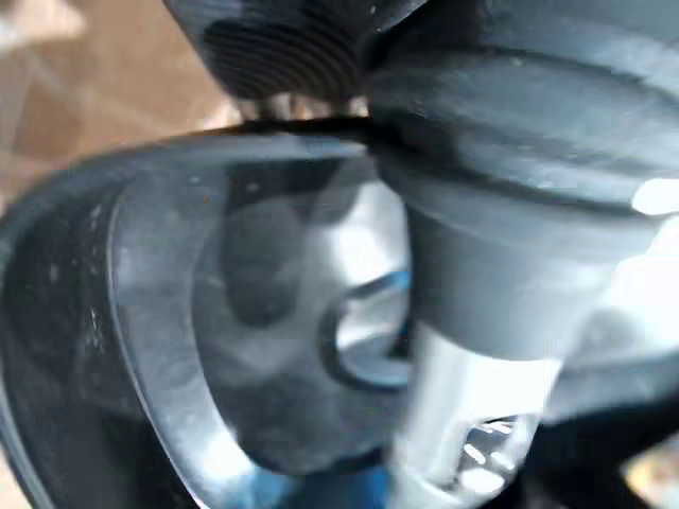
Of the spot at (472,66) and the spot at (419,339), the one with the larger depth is the spot at (419,339).
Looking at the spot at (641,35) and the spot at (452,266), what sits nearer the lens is the spot at (641,35).
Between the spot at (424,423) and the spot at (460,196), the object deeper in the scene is the spot at (424,423).
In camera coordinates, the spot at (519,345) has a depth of 0.086 meters.
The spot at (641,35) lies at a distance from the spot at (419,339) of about 0.082 meters.
